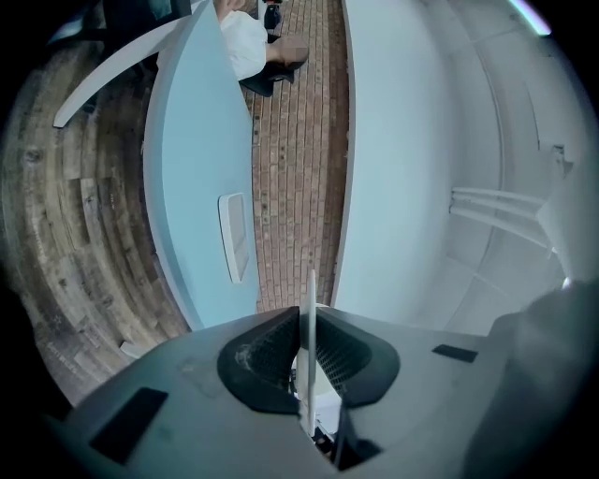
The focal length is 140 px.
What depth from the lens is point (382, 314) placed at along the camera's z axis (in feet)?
4.938

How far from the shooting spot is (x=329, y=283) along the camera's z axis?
1.311 metres

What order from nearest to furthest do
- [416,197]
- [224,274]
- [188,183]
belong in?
[188,183] → [224,274] → [416,197]

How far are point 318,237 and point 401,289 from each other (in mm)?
1203

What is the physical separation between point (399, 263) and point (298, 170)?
1258 millimetres

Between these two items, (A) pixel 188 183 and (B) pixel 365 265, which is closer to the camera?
(A) pixel 188 183

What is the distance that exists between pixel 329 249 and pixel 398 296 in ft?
3.629

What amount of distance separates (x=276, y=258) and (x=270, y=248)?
0.105 metres

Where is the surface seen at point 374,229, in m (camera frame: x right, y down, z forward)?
(0.571, -0.071, 1.046)

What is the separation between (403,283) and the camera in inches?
53.54

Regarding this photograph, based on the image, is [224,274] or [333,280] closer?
[224,274]

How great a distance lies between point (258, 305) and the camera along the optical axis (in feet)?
4.084

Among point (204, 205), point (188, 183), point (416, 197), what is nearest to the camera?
point (188, 183)

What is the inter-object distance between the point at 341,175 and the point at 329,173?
3.56 inches

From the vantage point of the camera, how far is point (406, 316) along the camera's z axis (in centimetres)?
168.6

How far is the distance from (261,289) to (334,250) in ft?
2.400

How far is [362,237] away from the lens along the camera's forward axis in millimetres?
1048

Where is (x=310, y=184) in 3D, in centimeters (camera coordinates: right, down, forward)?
(5.5, -38.8, 97.8)

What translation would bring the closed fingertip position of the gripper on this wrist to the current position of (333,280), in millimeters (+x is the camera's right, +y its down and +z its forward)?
(289, 346, 1197)

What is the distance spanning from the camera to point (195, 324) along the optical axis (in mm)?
249

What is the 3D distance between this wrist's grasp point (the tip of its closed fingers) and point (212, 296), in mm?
331

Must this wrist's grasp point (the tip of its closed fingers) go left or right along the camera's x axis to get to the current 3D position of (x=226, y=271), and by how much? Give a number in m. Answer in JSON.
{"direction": "left", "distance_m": 0.258}

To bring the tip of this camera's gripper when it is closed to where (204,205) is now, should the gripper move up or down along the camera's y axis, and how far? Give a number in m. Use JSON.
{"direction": "up", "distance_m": 0.133}

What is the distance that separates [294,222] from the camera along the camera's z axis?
1.050 metres

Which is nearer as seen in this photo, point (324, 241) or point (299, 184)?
point (299, 184)

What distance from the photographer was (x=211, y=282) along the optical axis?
0.315 m

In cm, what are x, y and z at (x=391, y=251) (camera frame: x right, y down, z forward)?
(80.7, 11.5, 115.7)
